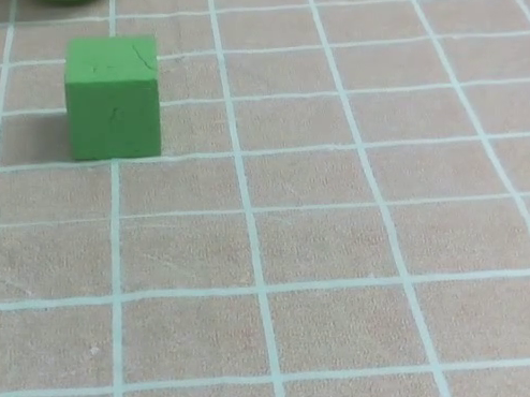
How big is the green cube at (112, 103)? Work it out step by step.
Real span ~ 4.6 cm
Edges: (109, 38), (115, 158)
Apparent span = sqrt((115 - 109)**2 + (158 - 38)**2) = 120 px
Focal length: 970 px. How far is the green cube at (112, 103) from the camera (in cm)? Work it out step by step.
Depth = focal length * real span / apparent span = 970 * 4.6 / 120 = 37.2 cm
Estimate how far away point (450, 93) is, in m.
0.416
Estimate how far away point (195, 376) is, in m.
0.301
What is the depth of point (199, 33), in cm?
46.4
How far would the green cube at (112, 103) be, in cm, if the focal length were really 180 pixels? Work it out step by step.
Depth = focal length * real span / apparent span = 180 * 4.6 / 120 = 6.9 cm
